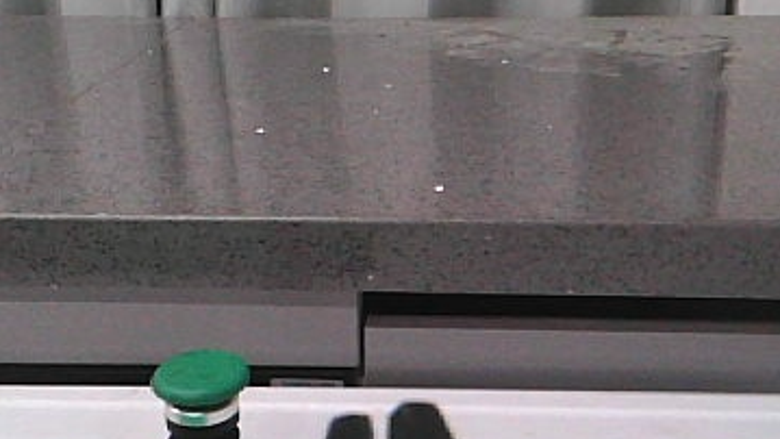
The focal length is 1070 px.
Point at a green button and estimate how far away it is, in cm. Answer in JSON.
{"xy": [198, 377], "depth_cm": 42.9}
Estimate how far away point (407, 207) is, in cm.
55.4
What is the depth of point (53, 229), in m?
0.544
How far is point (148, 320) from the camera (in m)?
0.574
